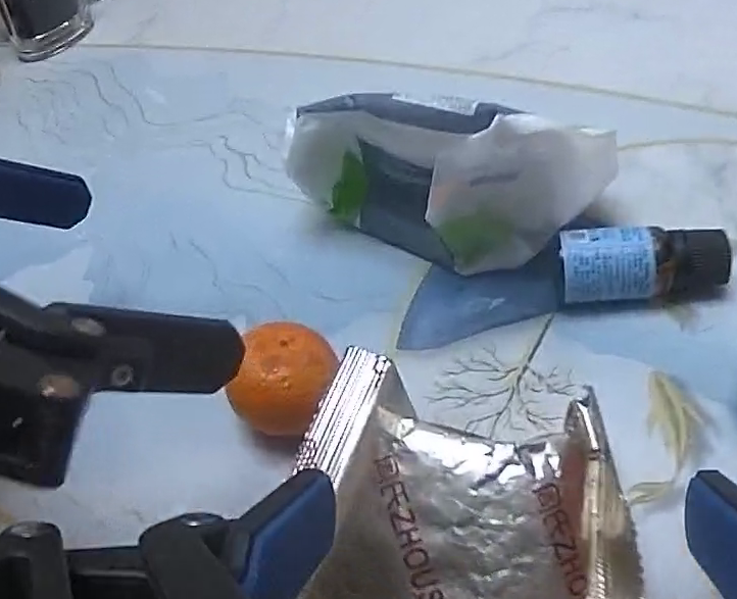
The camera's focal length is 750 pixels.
**which one is more distant the spot at pixel (486,527) or the spot at pixel (418,83)**
the spot at pixel (418,83)

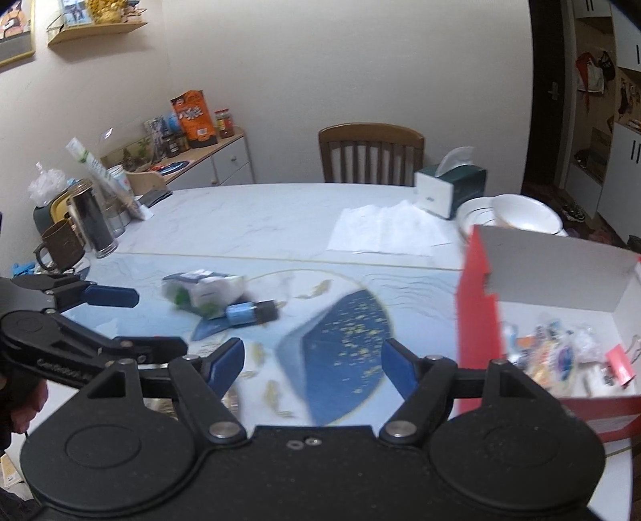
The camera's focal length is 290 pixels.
**which one is more distant the spot at pixel (388,331) or the spot at pixel (365,275)**
the spot at pixel (365,275)

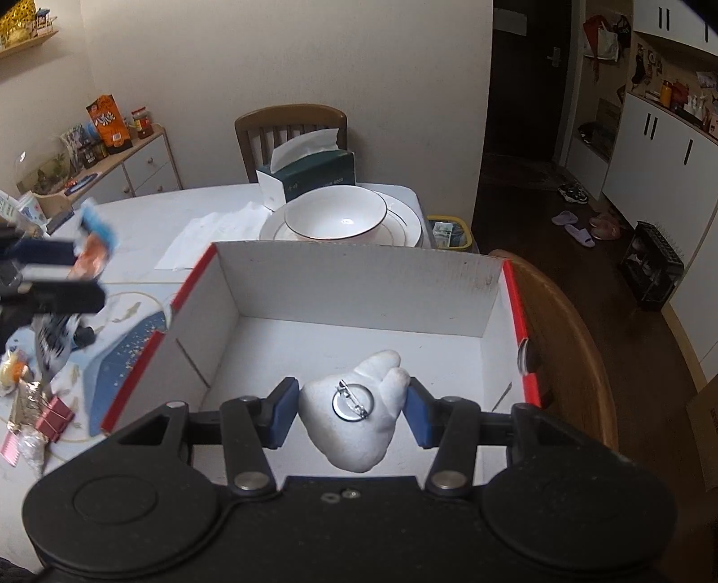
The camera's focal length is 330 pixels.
**which one is more distant the spot at pixel (339,173) or the spot at pixel (520,170)**
the spot at pixel (520,170)

